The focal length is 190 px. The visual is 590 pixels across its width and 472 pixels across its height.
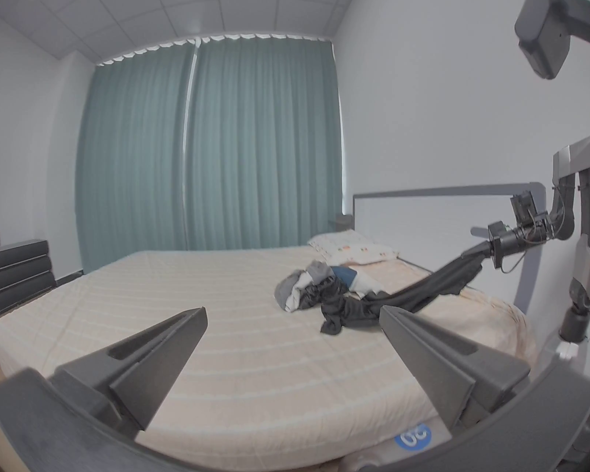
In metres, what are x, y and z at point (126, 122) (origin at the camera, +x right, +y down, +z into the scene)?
(-1.942, -1.259, 1.486)

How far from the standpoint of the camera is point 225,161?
177.6cm

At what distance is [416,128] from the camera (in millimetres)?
865

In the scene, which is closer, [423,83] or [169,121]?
[423,83]

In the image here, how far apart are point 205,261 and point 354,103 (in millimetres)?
1896

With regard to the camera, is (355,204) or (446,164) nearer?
(446,164)

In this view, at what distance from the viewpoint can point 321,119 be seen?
1856 mm

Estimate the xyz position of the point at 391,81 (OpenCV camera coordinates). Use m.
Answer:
(0.671, -1.037, 0.969)

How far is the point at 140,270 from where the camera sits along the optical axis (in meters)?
1.020

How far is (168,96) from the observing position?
1.525 m

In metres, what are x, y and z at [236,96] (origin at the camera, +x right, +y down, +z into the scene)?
(-0.625, -1.481, 1.662)

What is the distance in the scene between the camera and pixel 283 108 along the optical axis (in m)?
1.769

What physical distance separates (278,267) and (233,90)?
1895 mm

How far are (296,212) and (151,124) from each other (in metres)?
1.912

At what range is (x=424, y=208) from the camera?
883mm

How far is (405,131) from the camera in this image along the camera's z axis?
3.152 ft

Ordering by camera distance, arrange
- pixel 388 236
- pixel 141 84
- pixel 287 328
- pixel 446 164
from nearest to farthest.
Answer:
pixel 287 328 < pixel 446 164 < pixel 388 236 < pixel 141 84

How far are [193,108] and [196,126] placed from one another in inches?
8.84

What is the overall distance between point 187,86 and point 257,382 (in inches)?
99.98

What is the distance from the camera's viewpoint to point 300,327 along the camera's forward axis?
0.591 m

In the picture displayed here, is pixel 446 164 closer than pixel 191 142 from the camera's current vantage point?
Yes

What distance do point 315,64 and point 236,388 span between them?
9.001 feet

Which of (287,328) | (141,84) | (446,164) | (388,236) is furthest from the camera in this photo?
(141,84)
